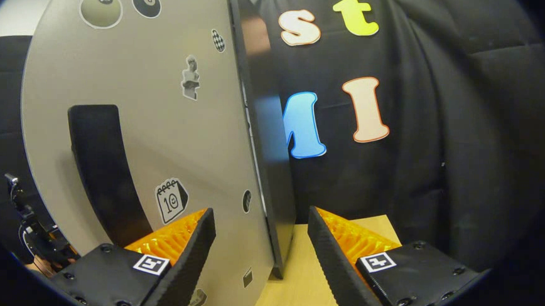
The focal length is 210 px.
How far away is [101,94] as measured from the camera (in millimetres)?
101

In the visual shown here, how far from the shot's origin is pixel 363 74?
0.71 meters

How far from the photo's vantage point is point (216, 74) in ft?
0.87

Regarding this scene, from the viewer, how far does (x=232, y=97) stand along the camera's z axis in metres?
0.31

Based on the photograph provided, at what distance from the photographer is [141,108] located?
5.59 inches

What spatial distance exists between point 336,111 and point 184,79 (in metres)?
0.66

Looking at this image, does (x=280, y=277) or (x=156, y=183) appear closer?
(x=156, y=183)

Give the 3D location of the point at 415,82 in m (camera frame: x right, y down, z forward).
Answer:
(0.613, -0.308, 0.635)

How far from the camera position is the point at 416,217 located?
73.9 centimetres

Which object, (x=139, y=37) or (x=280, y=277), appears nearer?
(x=139, y=37)

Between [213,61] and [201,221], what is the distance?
251mm

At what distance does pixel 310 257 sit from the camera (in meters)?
0.59

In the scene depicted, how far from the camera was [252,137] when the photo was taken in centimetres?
37.0

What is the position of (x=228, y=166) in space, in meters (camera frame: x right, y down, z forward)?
(-0.064, 0.023, 0.284)

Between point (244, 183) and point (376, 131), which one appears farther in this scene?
point (376, 131)

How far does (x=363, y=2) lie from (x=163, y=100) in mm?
1083

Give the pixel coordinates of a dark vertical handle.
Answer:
(104, 168)

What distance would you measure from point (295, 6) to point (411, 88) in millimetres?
706
